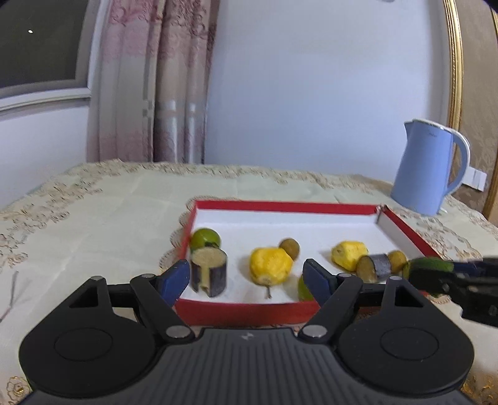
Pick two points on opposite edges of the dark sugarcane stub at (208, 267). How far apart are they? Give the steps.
Actual size ≈ 4.7 cm
Edge pixels: (208, 246), (208, 296)
Size in the image = 296 − 246 = 50 px
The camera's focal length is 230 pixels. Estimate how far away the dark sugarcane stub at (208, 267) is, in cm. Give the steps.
Distance = focal length × actual size / size in the image = 230 × 4.7 / 50 = 21.6 cm
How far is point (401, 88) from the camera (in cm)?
81.9
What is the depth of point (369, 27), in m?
0.767
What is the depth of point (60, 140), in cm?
63.8
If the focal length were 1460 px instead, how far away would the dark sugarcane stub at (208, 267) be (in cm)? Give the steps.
Distance = focal length × actual size / size in the image = 1460 × 4.7 / 50 = 137.2 cm
